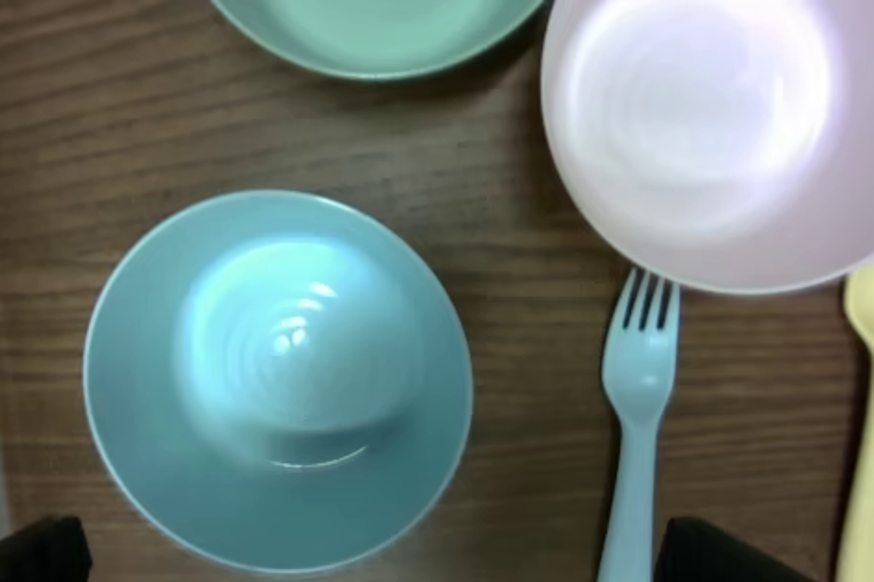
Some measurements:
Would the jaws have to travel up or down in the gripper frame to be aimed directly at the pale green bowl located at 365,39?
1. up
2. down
1
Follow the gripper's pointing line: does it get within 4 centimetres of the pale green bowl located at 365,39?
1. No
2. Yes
1
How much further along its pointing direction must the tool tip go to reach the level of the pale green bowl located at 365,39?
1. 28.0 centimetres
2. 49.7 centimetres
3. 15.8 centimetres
3
